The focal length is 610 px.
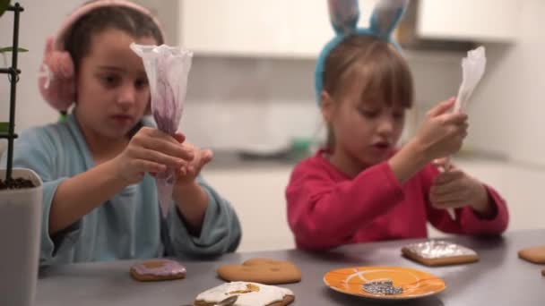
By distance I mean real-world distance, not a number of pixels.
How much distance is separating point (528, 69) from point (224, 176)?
1.52 metres

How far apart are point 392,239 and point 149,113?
0.57m

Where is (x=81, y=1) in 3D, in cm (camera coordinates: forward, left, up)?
(140, 44, 35)

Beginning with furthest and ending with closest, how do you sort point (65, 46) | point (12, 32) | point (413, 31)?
point (413, 31) → point (65, 46) → point (12, 32)

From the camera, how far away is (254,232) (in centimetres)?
253

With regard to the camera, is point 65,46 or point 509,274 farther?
point 65,46

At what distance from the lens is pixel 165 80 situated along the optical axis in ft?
2.45

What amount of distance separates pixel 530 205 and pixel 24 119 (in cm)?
223

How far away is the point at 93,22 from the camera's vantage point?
118 centimetres

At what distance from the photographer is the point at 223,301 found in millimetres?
691

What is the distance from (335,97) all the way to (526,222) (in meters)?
1.76

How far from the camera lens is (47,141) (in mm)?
1107

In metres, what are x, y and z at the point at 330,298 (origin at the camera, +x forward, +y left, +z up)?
(0.76, -0.07, -0.18)

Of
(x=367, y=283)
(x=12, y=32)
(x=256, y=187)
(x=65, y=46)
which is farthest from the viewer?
(x=256, y=187)

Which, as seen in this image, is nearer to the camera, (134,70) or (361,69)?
(134,70)

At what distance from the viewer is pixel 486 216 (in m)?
1.20

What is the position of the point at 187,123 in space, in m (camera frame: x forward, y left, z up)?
(2.89, 0.40, 0.14)

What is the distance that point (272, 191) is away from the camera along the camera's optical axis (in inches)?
99.2

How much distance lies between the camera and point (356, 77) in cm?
134

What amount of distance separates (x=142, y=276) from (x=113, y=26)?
55cm

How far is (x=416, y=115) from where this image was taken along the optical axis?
3156 millimetres

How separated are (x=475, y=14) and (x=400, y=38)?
14.5 inches

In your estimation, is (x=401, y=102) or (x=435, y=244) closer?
(x=435, y=244)
